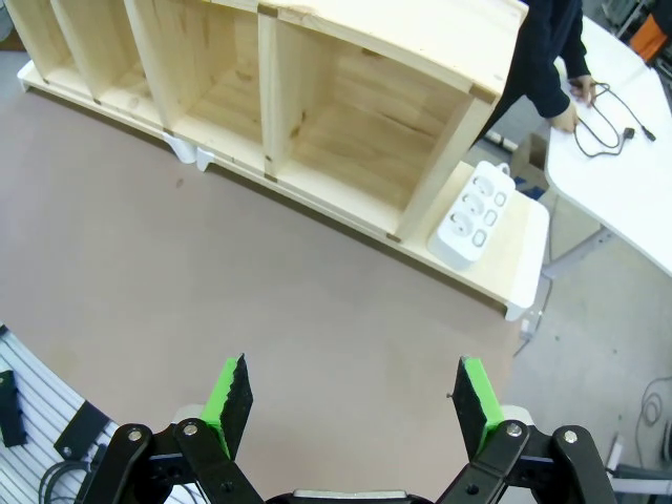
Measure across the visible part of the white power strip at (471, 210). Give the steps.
Real size ≈ 7.0 cm
Edges: (455, 200), (496, 227)
Apparent size = √((496 - 455)² + (227 - 200)²) = 49 px
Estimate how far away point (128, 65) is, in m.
0.555
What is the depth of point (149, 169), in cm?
57.1
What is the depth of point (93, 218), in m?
0.526
